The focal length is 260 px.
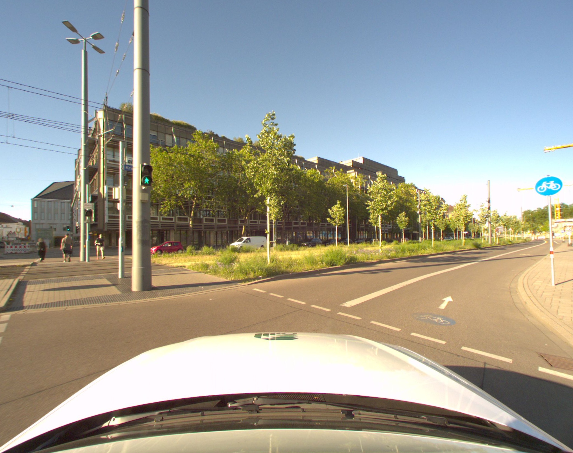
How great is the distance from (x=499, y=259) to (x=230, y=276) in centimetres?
1866

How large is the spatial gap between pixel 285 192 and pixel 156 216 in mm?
21724

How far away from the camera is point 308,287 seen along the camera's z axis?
7.51 metres

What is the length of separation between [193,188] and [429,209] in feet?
106

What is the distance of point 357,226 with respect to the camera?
69110 mm

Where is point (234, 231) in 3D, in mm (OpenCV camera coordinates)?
(-11496, 1171, 56399)

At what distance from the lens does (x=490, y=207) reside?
42.1 meters

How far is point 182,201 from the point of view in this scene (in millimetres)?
39127

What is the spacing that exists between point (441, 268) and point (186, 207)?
4118cm

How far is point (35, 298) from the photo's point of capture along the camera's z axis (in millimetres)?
5434

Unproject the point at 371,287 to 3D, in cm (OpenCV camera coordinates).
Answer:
(248, 177, 785)

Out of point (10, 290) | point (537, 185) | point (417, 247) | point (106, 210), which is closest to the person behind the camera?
point (10, 290)

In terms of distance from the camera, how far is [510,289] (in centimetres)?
805

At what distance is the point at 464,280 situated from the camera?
9248mm

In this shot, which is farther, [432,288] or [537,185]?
[537,185]

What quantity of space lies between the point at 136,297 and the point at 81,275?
4747 mm

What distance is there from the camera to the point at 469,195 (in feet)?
104

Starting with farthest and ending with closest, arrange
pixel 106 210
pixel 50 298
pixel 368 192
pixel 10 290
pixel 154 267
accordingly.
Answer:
pixel 106 210
pixel 368 192
pixel 154 267
pixel 10 290
pixel 50 298

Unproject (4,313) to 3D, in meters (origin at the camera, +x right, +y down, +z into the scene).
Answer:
(-5.20, 1.57, 4.46)

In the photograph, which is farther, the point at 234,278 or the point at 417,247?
the point at 417,247

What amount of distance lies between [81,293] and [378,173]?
17.0 meters

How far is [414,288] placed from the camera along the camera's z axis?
306 inches

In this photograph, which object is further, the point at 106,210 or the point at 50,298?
the point at 106,210
